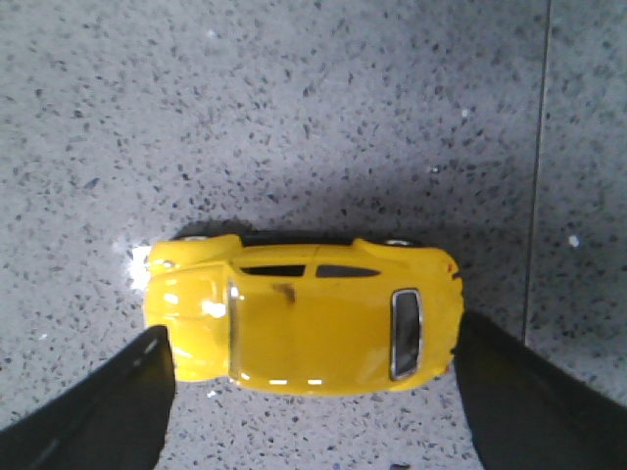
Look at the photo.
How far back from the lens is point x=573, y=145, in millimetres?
about 159 mm
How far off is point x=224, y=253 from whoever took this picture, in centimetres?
about 15.0 cm
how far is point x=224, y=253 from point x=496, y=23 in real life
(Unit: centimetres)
about 11.4 cm
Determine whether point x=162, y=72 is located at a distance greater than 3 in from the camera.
yes
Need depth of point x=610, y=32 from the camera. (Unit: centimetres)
about 15.4 cm
